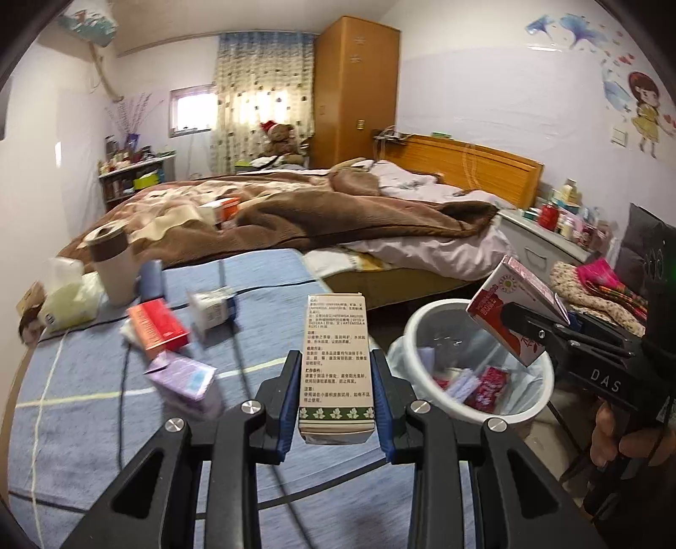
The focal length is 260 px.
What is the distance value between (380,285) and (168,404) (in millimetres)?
678

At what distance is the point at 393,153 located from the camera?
1.865 m

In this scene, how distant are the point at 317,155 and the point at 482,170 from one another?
65.79 inches

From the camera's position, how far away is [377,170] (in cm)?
166.9

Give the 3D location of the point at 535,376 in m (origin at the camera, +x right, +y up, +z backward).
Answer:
(0.309, -0.131, -0.296)

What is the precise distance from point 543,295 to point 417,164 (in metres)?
1.853

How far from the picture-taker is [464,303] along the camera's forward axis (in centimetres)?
40.4

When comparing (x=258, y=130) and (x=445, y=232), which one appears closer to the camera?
(x=445, y=232)

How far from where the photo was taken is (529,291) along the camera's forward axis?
0.466ft

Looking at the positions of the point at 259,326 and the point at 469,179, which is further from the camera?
the point at 469,179

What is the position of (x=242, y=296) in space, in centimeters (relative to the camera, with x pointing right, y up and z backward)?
(-14.5, -0.8, -39.4)

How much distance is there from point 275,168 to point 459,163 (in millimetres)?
1602

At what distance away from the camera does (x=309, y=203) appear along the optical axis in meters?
0.764

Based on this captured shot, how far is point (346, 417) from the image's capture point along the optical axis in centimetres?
9.0

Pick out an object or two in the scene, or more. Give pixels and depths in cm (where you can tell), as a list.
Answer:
- purple packet (185, 378): 20.0 cm
- blue striped cloth (85, 422)
- red box (158, 327): 27.2 cm
- white trash bin (427, 320): 38.3 cm
- beige medicine box (335, 362): 10.5 cm
- small white box (211, 308): 30.3 cm

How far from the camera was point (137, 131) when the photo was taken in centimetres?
166.1

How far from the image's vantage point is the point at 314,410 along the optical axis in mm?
92

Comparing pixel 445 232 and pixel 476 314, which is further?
pixel 445 232
